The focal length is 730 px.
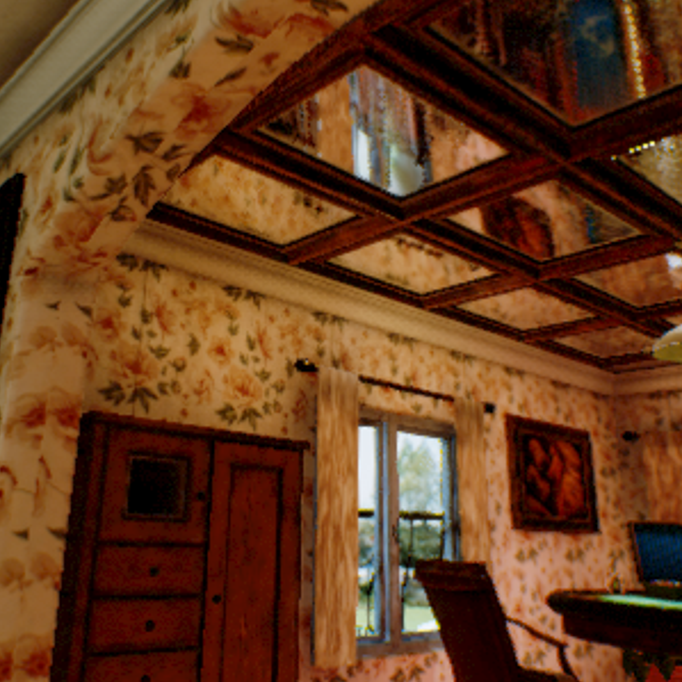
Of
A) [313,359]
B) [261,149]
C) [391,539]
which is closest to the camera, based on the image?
[261,149]

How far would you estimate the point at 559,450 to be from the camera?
7.41m

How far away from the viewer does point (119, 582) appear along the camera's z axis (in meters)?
3.20

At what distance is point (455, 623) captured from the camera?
127 inches

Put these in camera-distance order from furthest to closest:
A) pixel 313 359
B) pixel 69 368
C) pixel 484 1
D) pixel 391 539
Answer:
pixel 391 539
pixel 313 359
pixel 69 368
pixel 484 1

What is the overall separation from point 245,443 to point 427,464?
70.5 metres

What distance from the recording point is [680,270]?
5.16m

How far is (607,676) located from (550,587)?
1160mm

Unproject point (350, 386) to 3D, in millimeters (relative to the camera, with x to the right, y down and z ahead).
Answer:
(43, 312, 5293)

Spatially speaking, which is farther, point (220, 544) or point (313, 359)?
point (313, 359)

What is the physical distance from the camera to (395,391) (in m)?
5.84

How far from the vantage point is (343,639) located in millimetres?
4835

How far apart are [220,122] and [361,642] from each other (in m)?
4.07

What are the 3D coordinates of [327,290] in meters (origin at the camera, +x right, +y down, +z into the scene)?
(-0.12, -0.38, 5.37)

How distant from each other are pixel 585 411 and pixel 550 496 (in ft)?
4.02

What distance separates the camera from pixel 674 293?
5.63m

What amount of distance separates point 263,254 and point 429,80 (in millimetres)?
2091

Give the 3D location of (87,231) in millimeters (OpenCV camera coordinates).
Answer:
(-946, -409, 2607)

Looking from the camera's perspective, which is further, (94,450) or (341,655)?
(341,655)

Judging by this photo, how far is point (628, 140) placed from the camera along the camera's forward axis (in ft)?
11.1

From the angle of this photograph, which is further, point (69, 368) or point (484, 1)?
point (69, 368)

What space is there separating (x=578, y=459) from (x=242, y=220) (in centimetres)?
479

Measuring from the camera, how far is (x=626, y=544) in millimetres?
8031
